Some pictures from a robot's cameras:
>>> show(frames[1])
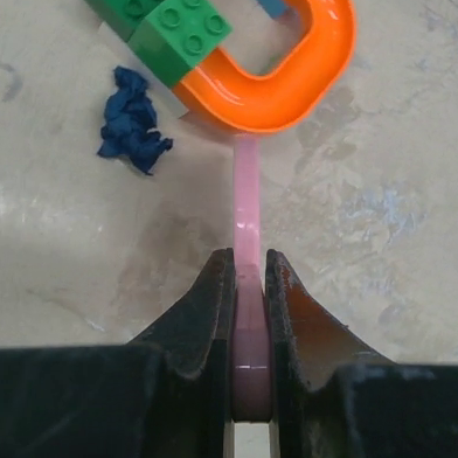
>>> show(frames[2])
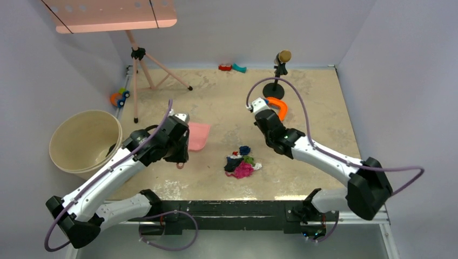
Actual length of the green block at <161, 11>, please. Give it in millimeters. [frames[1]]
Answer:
46 millimeters.
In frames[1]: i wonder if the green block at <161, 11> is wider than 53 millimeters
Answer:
No.
